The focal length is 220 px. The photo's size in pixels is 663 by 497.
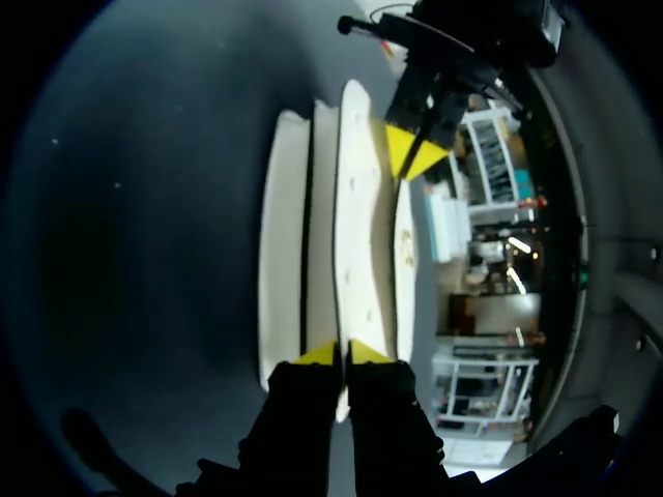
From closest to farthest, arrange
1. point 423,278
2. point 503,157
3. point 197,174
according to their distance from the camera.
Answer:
1. point 197,174
2. point 423,278
3. point 503,157

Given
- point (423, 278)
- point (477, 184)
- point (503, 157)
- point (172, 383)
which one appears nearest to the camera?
point (172, 383)

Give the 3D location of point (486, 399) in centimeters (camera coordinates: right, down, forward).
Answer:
(218.2, 214.0, 225.1)

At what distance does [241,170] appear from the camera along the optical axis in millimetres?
114

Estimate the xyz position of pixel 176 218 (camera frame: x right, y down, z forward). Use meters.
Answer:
(-0.079, -0.018, 0.083)

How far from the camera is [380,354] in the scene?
89mm

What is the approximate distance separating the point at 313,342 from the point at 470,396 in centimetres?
367.4

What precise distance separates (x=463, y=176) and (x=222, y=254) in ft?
9.472

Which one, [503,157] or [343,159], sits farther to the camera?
[503,157]

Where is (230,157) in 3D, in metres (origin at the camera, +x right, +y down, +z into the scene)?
(-0.064, -0.058, 0.107)

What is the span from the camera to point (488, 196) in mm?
2053

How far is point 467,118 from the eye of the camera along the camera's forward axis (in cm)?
201.6

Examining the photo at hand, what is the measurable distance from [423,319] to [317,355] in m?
0.359

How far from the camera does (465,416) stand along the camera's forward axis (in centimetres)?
247.0

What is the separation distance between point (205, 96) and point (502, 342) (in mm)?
3334

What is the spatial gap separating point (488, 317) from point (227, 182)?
4160 millimetres

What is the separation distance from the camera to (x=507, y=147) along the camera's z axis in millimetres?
1810

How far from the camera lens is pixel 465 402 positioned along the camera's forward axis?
248.9 cm

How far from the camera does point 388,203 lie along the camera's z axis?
0.497 ft

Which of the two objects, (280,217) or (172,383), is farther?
(280,217)

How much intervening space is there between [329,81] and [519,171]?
267.2cm

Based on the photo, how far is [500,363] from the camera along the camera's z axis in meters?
2.075

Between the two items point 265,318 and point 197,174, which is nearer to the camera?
point 197,174
